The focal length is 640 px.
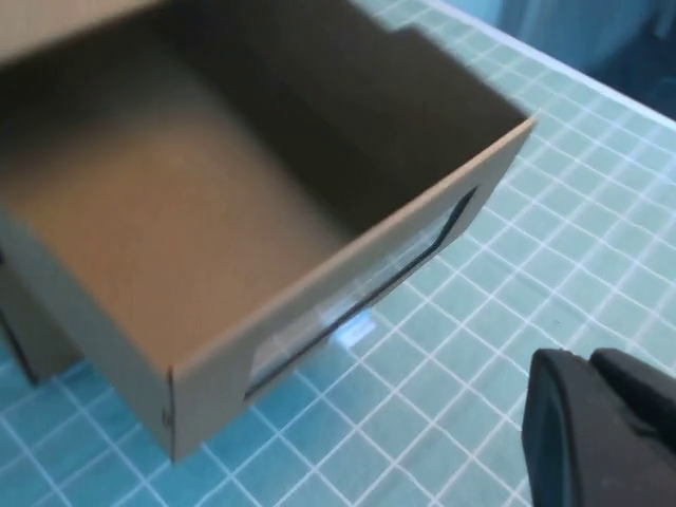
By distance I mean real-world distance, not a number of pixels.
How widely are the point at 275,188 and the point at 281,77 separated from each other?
82mm

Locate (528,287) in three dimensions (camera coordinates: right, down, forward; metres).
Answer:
(0.182, 0.024, 0.592)

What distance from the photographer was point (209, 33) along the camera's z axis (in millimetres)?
467

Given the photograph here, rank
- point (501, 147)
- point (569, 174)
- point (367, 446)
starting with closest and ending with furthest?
1. point (501, 147)
2. point (367, 446)
3. point (569, 174)

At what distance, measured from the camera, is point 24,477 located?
444mm

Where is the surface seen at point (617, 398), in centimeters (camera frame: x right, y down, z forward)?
(4.1, 2.0, 9.2)

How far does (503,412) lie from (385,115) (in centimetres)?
25.3

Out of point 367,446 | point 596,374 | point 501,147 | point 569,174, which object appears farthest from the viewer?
point 569,174

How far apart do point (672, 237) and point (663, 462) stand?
654mm

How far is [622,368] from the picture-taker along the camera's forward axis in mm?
103

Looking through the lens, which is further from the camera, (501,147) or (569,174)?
(569,174)

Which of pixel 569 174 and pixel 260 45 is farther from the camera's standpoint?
pixel 569 174

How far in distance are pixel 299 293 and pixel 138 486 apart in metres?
0.261

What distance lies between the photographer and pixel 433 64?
1.270ft

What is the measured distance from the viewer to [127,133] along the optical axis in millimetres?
451

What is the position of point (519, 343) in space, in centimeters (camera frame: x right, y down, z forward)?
(16.1, 7.0, 55.2)

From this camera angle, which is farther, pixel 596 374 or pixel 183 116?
pixel 183 116

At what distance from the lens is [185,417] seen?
282 mm

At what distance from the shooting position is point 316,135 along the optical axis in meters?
0.460

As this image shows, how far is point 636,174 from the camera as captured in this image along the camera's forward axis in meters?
0.705

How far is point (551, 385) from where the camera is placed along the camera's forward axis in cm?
9.8

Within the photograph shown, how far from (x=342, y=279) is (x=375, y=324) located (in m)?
0.255

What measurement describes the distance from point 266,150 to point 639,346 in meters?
0.364
